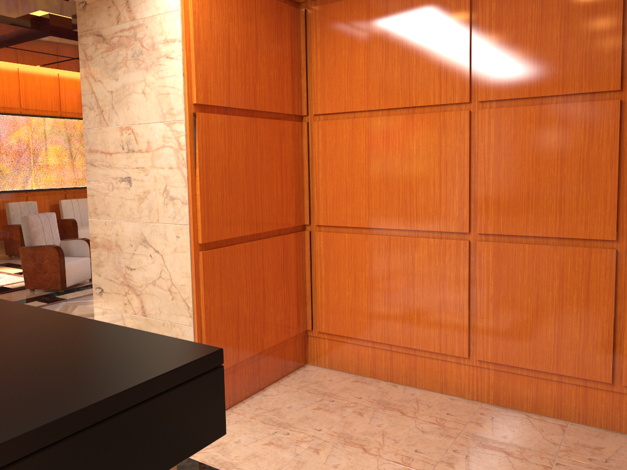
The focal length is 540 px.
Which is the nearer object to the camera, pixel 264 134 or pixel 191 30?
pixel 191 30

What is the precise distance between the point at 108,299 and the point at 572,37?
3226mm

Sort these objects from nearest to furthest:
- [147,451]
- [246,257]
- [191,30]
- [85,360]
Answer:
[147,451], [85,360], [191,30], [246,257]

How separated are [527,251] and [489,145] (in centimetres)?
67

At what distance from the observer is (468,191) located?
3342mm

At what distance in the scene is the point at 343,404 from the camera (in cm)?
346

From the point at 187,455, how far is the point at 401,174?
8.98 ft

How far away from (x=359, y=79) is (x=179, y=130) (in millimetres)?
1303

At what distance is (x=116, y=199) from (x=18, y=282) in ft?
16.4

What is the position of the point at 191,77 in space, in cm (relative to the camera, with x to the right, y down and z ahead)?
(-69, -77, 306)

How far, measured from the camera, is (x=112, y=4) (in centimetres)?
331

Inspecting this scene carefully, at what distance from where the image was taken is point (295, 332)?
3969 mm

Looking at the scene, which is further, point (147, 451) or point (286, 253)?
point (286, 253)

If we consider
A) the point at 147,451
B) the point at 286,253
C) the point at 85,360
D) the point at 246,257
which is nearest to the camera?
the point at 147,451

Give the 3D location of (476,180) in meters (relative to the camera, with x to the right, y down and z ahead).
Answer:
(1.00, -0.20, 3.33)

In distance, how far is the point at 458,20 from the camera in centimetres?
329

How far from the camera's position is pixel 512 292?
3252mm

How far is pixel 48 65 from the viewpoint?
9142 millimetres

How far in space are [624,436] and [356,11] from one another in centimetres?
302

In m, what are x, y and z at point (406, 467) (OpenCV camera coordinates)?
(0.47, 1.28, 2.73)

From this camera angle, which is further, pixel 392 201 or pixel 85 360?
pixel 392 201

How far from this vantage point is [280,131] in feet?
12.3

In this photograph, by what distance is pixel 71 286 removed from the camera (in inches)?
280
